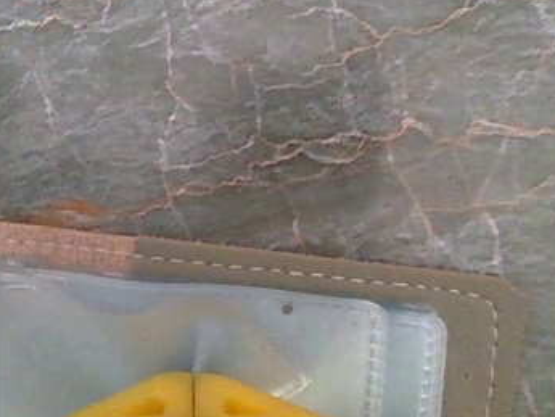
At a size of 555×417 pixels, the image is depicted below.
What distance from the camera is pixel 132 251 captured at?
9.9 cm

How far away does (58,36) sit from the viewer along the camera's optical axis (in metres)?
0.096

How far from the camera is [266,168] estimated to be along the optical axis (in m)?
0.098

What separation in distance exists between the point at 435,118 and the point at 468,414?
45 millimetres

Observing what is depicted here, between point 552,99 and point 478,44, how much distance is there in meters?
0.013

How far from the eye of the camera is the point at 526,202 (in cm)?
9.8

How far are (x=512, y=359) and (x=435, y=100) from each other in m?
0.041

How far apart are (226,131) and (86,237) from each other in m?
0.028

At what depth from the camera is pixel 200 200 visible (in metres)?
0.098

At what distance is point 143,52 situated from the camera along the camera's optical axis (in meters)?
0.096

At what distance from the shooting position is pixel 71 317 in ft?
0.303

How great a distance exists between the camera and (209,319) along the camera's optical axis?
0.094 meters

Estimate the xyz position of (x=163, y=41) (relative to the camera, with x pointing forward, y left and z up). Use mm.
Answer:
(96, 18, 26)

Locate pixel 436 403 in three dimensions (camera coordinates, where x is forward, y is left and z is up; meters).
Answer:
(0.099, -0.023, -0.029)

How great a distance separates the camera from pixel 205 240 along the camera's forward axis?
0.099m

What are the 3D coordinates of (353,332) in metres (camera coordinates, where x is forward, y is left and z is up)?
(0.095, -0.011, -0.018)

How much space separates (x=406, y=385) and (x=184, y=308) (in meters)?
0.034

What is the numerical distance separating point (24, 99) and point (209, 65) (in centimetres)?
3.1
